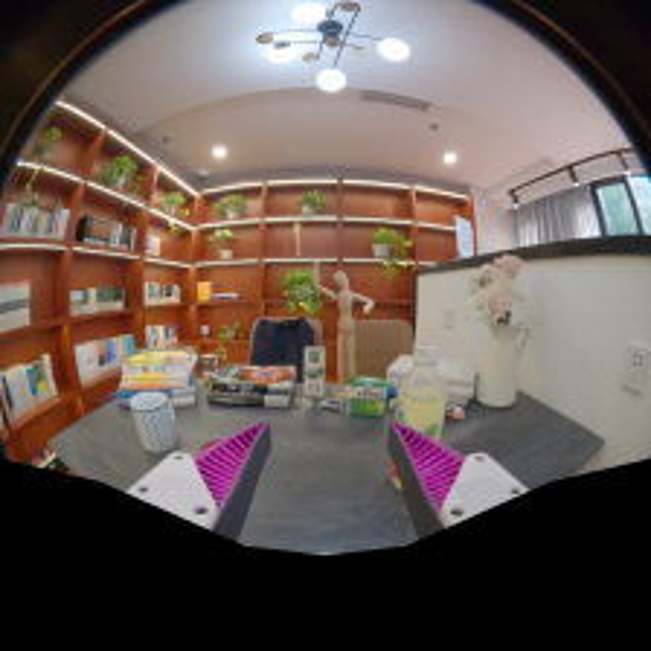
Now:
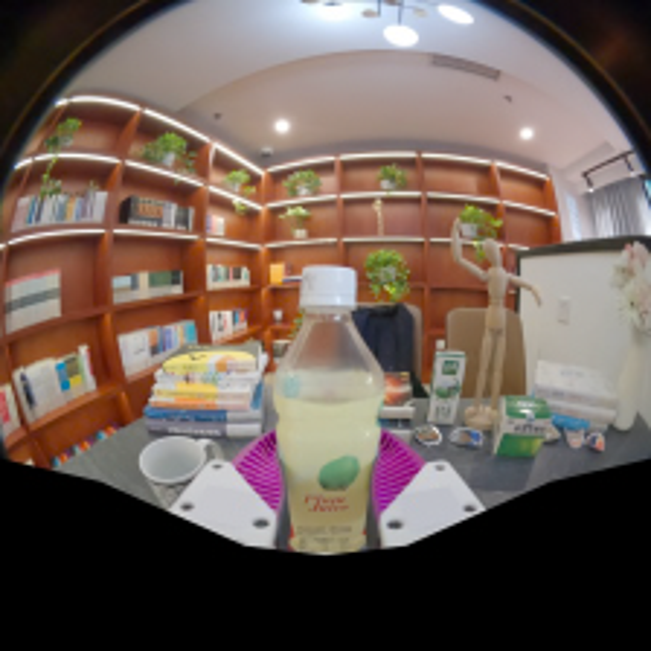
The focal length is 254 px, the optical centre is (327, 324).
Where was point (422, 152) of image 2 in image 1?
[343, 179]
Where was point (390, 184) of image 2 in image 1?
[310, 209]
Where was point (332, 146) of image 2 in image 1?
[262, 172]
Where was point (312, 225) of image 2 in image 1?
[237, 246]
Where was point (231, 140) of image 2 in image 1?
[173, 164]
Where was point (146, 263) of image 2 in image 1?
[95, 279]
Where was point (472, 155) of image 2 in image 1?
[391, 181]
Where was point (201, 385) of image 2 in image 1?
[155, 372]
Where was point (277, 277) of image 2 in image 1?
[204, 295]
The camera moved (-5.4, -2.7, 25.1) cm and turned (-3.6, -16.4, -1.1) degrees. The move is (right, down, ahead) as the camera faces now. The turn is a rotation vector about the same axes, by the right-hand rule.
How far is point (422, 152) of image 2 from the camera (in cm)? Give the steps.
Match in image 1: (343, 179)
Lens distortion: too large to triangulate
Depth ~ 185.7 cm
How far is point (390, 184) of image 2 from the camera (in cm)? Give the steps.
Match in image 1: (310, 209)
Lens distortion: too large to triangulate
Depth ~ 201.2 cm
